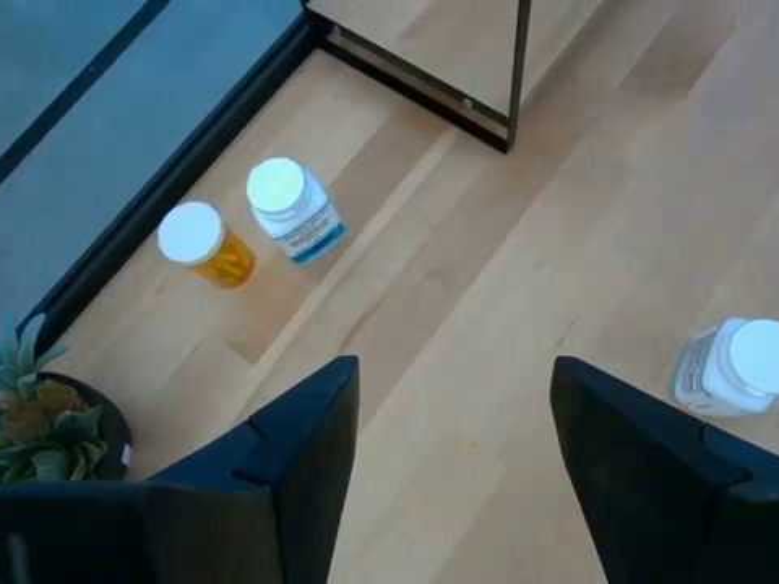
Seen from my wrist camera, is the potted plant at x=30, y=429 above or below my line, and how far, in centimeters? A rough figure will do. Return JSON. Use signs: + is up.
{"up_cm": -11}

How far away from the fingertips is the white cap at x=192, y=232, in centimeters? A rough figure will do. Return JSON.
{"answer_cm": 29}

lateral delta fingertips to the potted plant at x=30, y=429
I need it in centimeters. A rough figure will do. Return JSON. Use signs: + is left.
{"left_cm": 22}

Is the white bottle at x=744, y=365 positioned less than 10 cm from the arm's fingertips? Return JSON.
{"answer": false}

